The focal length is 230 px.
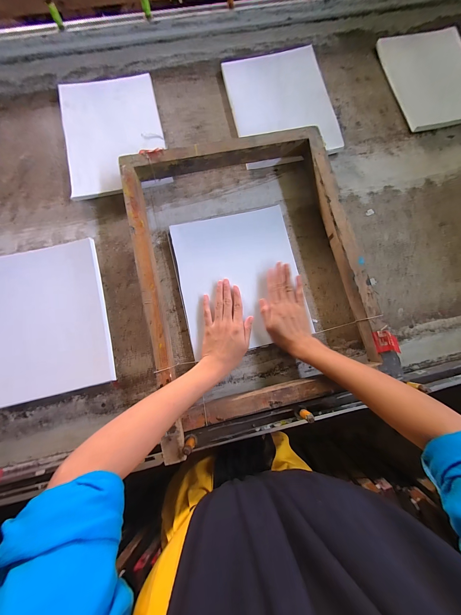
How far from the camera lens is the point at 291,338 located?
1.260 ft

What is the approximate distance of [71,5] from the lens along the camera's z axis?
28.10 inches

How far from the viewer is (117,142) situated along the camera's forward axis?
479mm

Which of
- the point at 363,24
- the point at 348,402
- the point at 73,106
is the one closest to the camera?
the point at 348,402

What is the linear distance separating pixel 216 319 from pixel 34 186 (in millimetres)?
476

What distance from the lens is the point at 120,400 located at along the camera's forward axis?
402mm

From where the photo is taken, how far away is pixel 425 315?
0.443 metres

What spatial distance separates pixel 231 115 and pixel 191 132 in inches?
3.95

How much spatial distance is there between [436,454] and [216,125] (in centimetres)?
67.7

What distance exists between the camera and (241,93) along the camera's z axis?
0.514 m

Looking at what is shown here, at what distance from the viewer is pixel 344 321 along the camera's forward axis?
0.437 m

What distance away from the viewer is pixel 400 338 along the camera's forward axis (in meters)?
0.428

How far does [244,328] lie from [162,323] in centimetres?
14.1

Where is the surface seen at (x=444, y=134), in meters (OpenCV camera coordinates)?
(0.491, -0.397, 0.519)

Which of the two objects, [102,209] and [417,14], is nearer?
[102,209]

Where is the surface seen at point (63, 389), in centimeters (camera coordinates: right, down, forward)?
(-29.9, 14.7, 40.3)

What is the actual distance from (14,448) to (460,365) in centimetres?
78.0

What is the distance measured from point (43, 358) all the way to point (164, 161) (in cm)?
43.1

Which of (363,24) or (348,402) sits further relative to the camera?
(363,24)

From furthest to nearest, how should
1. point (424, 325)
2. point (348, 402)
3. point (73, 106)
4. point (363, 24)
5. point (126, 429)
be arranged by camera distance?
point (363, 24) → point (73, 106) → point (424, 325) → point (348, 402) → point (126, 429)

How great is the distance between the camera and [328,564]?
14.6cm

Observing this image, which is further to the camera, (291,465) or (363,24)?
(363,24)

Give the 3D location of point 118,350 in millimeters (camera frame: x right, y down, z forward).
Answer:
(-208, 79, 417)
